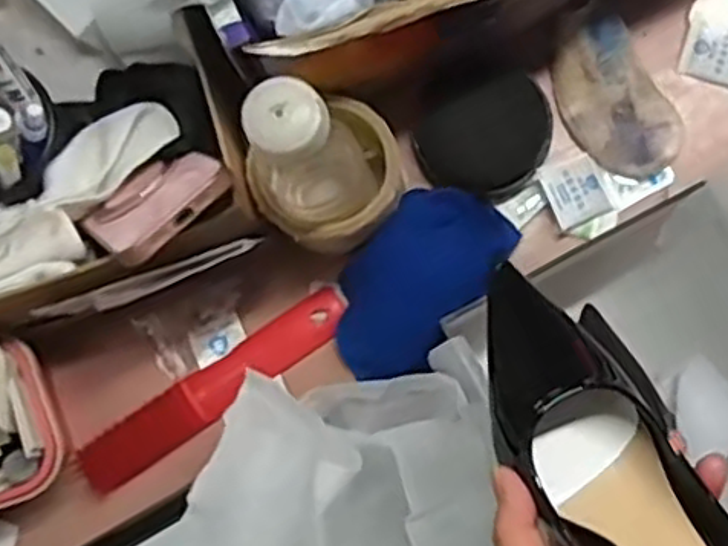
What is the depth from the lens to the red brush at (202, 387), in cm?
58.5
